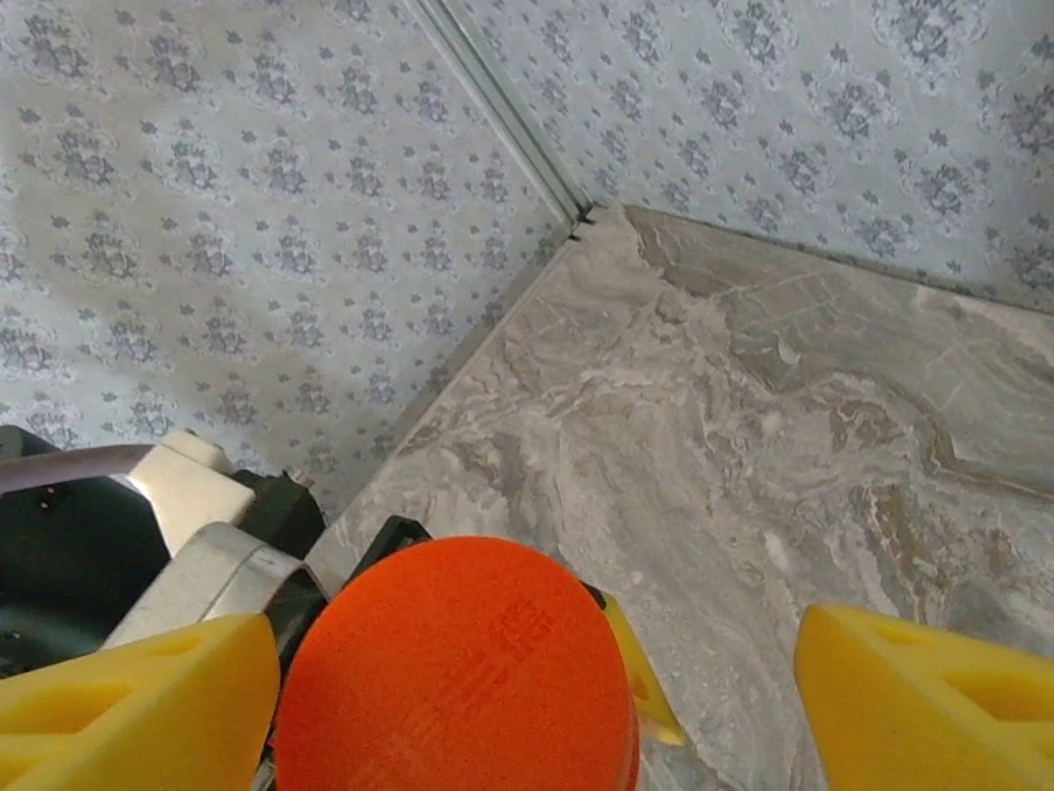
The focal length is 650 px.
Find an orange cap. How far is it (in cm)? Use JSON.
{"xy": [463, 666], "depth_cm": 8.7}
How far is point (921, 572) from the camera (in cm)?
42.5
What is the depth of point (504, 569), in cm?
9.7
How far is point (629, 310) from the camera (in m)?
0.70
